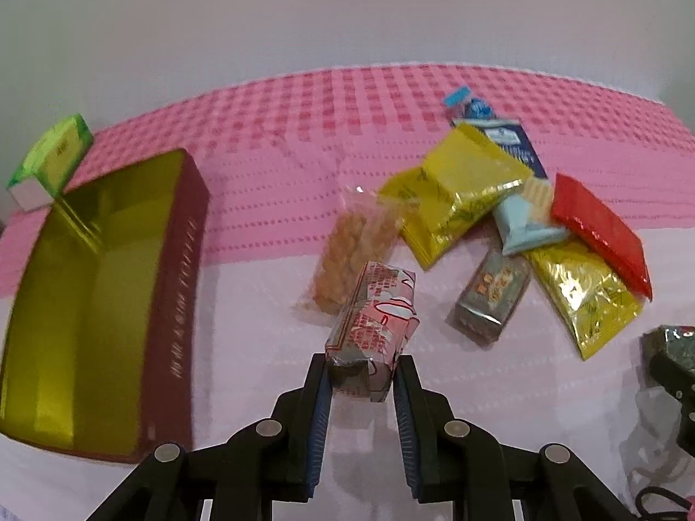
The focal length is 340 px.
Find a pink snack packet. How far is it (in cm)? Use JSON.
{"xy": [378, 319], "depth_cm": 11.7}
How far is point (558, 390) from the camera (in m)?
0.17
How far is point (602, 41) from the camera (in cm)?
32.6
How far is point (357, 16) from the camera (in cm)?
33.2
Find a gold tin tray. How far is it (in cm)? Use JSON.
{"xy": [96, 363], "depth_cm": 19.4}
